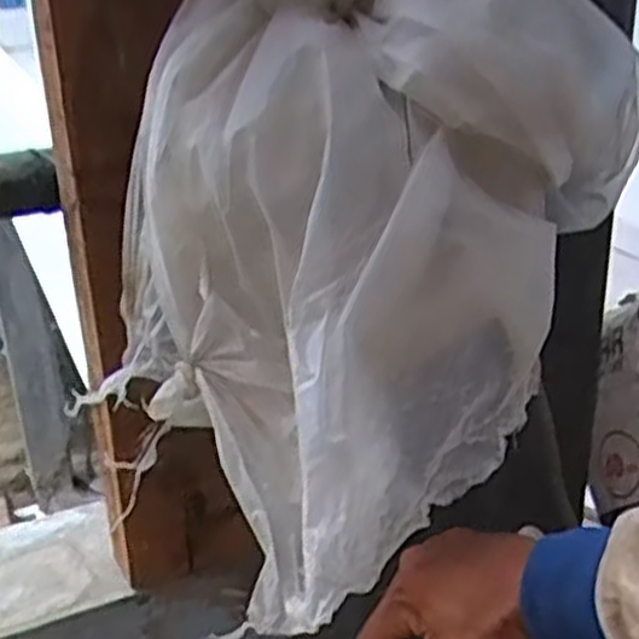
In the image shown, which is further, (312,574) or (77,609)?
(77,609)

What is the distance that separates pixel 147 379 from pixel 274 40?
0.217 metres

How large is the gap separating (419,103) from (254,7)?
118mm

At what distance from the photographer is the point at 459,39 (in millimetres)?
525

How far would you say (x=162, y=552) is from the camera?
74.6 centimetres

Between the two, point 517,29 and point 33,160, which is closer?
point 517,29

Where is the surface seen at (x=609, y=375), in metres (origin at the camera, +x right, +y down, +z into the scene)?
(0.272, 0.053, 0.892)

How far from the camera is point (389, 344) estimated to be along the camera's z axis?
511mm

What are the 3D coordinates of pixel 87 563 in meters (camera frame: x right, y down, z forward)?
(-0.193, 0.204, 0.783)

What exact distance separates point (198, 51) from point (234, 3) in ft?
0.127

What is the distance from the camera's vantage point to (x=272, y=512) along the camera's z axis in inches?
21.21

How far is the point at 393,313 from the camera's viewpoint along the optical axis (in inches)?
20.13

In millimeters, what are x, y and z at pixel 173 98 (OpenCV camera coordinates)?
(-81, -121, 539)

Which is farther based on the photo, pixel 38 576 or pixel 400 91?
pixel 38 576

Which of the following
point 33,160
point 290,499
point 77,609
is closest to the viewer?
point 290,499

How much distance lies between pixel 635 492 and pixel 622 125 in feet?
1.249

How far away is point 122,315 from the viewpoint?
62.3cm

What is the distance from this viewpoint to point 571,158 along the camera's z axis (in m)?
0.590

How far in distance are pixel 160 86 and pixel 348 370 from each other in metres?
0.198

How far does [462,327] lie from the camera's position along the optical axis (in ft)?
1.715

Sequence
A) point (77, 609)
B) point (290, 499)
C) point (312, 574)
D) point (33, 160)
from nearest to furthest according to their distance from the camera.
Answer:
point (312, 574) → point (290, 499) → point (33, 160) → point (77, 609)

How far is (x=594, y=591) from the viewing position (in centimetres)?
46.4

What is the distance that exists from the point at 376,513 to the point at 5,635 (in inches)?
14.32
